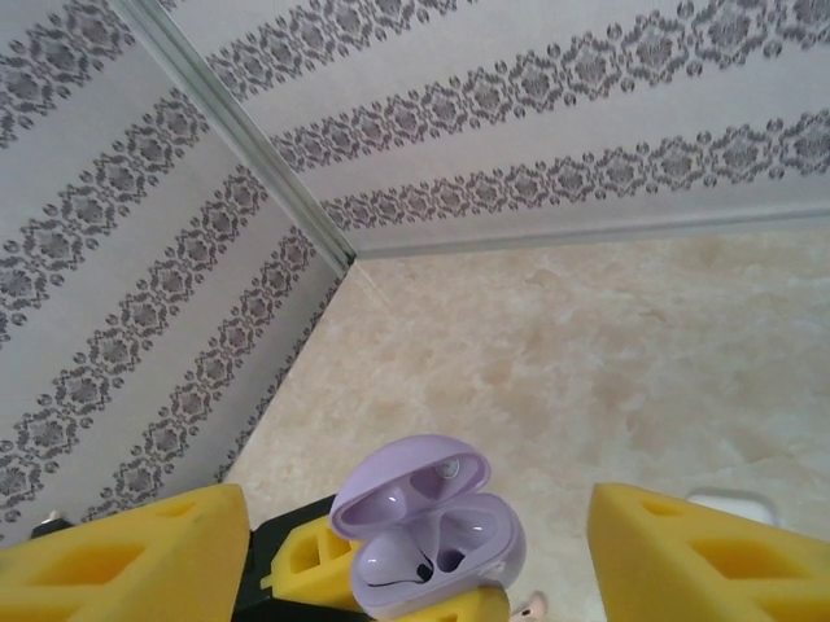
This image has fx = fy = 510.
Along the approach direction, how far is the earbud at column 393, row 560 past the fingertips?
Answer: To be level with the earbud at column 393, row 560, the gripper must still advance 1.0 inches.
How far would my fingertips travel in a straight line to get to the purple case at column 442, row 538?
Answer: The gap between the jaw tips and the purple case at column 442, row 538 is about 2.0 inches.
